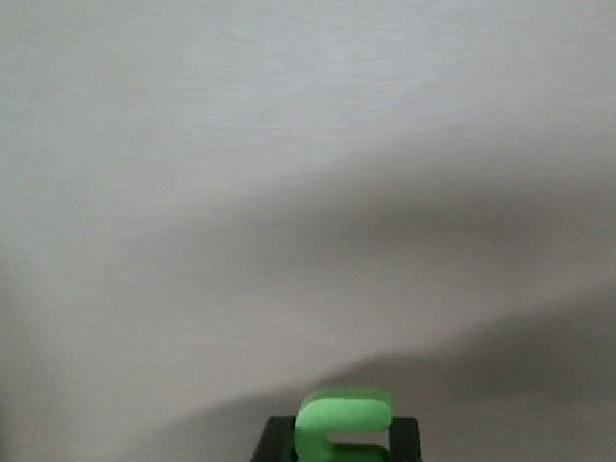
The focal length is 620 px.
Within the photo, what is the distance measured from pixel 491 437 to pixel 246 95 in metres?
0.130

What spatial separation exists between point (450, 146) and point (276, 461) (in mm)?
98

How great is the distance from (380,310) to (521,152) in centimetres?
6.4

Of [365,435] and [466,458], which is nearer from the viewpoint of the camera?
[365,435]

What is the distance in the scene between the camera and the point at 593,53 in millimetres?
167

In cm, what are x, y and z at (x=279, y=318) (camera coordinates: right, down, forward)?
(-0.8, 2.7, 19.3)

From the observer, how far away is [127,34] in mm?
187

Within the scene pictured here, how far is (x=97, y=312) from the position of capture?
202 mm

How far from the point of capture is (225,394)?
200 millimetres

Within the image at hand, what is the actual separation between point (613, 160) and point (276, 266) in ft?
0.346

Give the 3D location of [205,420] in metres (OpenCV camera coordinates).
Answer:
(-0.032, 0.061, 0.203)

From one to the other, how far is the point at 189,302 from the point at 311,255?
0.042 m

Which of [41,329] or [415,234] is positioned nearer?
[415,234]

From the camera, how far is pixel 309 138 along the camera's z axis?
183 mm

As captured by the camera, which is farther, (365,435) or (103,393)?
(103,393)

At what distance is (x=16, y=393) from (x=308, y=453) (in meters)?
0.112

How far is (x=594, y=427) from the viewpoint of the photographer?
0.183 meters

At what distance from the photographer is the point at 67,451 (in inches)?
8.31

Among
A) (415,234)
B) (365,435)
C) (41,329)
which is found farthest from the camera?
(41,329)

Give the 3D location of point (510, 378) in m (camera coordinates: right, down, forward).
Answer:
(0.063, 0.046, 0.185)

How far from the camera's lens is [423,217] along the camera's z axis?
0.182 meters

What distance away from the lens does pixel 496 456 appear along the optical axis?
190mm

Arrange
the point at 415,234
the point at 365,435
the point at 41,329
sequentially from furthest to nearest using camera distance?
the point at 41,329, the point at 415,234, the point at 365,435
